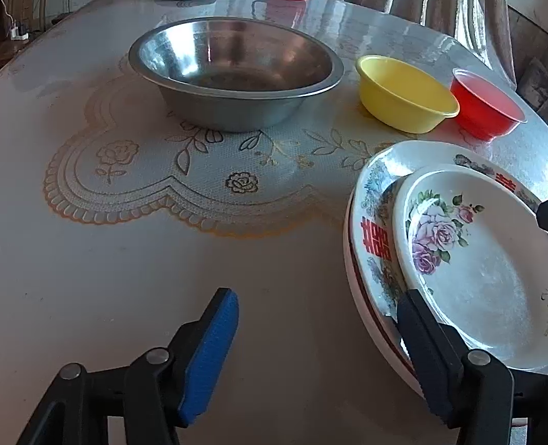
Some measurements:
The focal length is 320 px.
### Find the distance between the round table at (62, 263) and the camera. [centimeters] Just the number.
14.9

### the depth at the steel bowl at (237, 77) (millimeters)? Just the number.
272

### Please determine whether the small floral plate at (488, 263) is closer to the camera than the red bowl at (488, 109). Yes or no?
Yes

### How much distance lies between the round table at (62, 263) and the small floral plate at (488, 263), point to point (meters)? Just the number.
0.265

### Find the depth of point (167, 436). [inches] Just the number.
2.1

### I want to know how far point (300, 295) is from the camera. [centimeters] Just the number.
16.4

